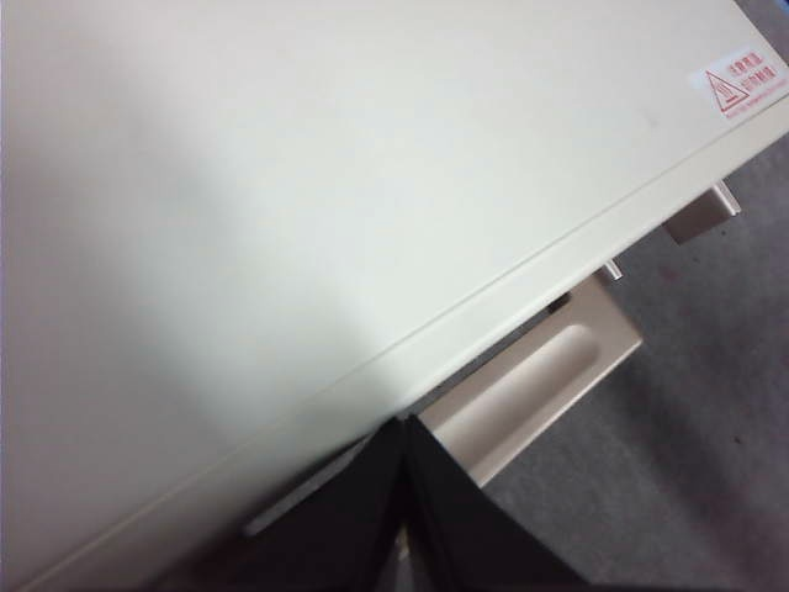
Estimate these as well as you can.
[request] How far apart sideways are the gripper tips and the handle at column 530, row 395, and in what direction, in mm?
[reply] I'd say 32mm to the right.
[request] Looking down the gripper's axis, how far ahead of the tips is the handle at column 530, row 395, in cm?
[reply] Around 2.2cm forward.
